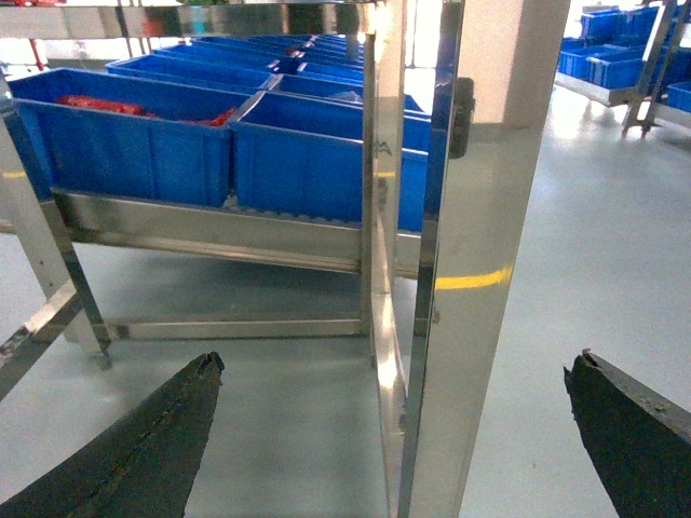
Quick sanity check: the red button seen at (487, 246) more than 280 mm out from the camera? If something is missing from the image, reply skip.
skip
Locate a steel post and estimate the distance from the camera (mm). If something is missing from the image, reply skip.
(464, 271), 201 mm
